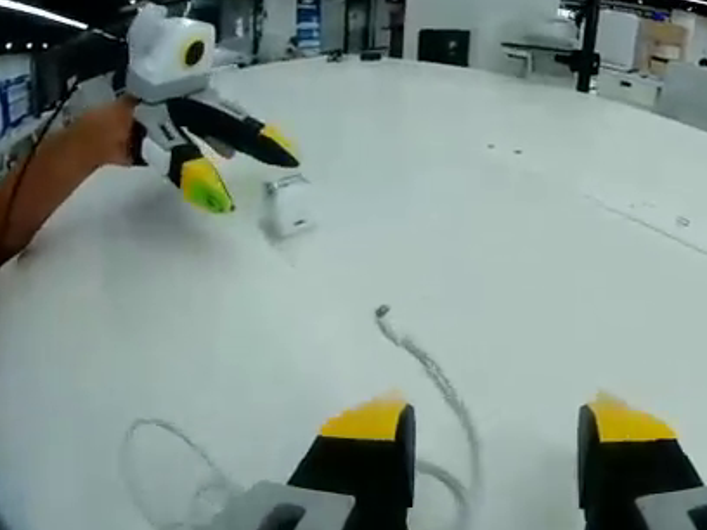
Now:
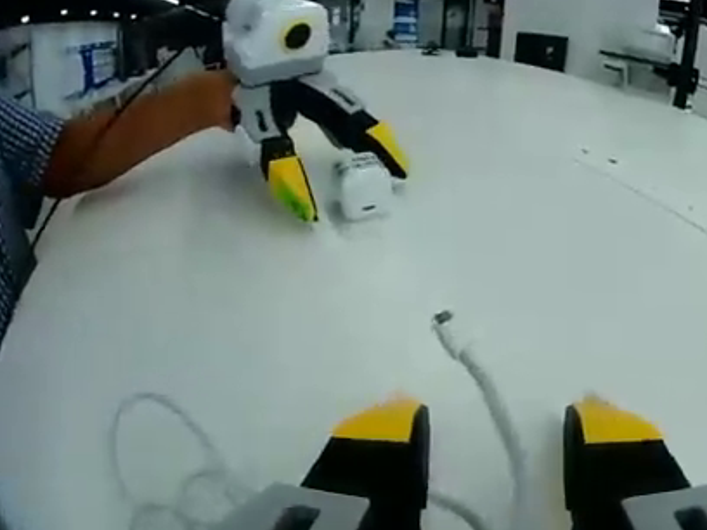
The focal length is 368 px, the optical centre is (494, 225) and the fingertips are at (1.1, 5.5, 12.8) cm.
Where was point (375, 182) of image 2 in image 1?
[302, 197]
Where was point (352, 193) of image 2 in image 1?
[283, 211]
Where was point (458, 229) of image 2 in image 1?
[382, 232]
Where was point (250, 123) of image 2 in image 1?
[157, 135]
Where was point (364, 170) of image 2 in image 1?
[291, 188]
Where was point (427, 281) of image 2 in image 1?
[361, 282]
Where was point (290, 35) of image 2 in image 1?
[189, 52]
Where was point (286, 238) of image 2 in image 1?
[224, 260]
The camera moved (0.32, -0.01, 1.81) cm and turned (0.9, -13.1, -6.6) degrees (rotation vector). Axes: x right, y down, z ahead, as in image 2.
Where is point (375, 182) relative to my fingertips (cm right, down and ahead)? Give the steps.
Match in image 1: (302, 197)
Lens distortion: too large to triangulate
Depth by eye ≈ 23.1 cm
Right of the camera ≈ -7.8 cm
Down from the camera ≈ -2.8 cm
Offset = (right, down, depth) - fingertips = (-7.8, -2.8, 23.1) - (1.1, 5.5, 12.8) = (-8.9, -8.3, 10.3) cm
Between the fingers? no
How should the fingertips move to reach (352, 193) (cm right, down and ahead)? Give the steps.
Match in image 1: (283, 211)
Lens distortion: too large to triangulate
Depth by eye ≈ 22.3 cm
Right of the camera ≈ -9.1 cm
Down from the camera ≈ -2.1 cm
Offset = (right, down, depth) - fingertips = (-9.1, -2.1, 22.3) - (1.1, 5.5, 12.8) = (-10.2, -7.6, 9.5) cm
Between the fingers? no
